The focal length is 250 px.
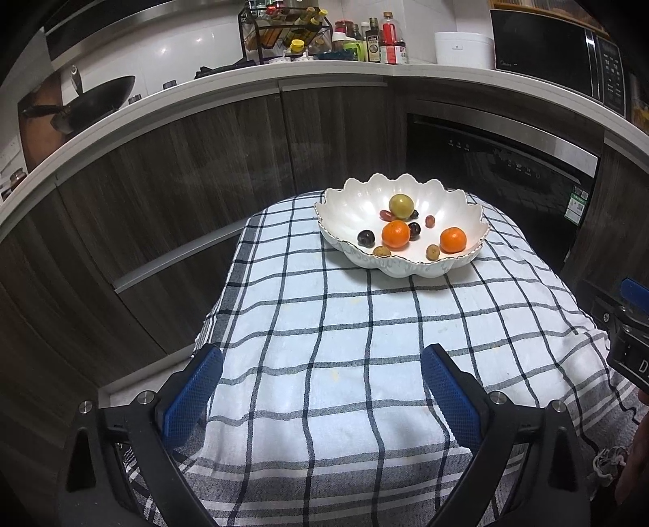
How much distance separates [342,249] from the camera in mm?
339

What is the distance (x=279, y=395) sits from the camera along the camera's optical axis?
23.1 cm

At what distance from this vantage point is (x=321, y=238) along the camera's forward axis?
43.5 centimetres

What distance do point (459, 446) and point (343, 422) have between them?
4.58 inches

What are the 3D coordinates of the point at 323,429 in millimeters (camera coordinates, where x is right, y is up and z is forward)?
(2, -144, 202)

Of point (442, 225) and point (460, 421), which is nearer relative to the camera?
point (460, 421)

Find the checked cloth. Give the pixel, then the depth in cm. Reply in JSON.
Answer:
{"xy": [325, 324], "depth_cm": 30.0}

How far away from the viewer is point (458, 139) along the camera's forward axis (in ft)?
1.756

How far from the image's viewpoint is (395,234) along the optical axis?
14.46 inches

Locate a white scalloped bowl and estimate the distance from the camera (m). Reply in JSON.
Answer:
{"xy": [406, 270], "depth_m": 0.291}

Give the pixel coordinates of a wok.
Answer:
(97, 97)

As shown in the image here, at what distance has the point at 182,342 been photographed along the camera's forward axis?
2.381ft

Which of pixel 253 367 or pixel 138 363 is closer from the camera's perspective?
pixel 253 367

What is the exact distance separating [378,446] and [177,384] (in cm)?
19.0

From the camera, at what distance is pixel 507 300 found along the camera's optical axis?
284 millimetres

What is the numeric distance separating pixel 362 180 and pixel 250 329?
2.091ft

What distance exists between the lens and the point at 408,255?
0.372 meters

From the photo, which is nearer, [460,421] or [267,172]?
[460,421]

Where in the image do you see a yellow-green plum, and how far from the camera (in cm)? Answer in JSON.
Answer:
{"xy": [402, 206], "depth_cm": 42.5}

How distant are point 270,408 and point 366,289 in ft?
0.657

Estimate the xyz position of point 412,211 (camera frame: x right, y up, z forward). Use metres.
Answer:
(0.169, 0.122, 0.430)
